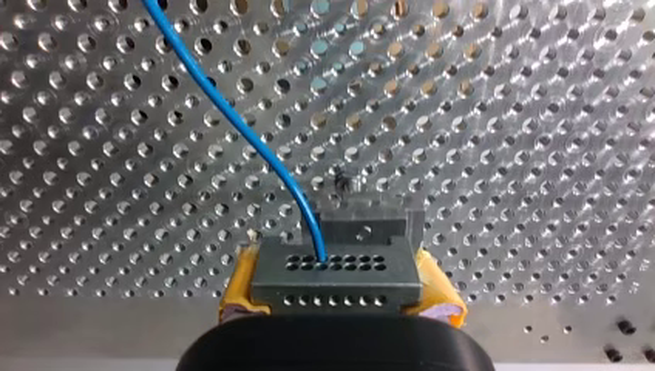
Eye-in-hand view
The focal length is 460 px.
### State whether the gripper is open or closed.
It is closed on the dark grey block.

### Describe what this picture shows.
A gripper with orange-yellow fingers holds a dark grey block with rows of holes, with a blue cable running into it, against a perforated metal surface.

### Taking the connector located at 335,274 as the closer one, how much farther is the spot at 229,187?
About 16.1 cm.

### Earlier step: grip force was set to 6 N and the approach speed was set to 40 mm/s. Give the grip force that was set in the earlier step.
6 N

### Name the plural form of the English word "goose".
The plural of "goose" is "geese".

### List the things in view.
Blue cable, dark grey block with holes, gripper fingers, perforated metal surface

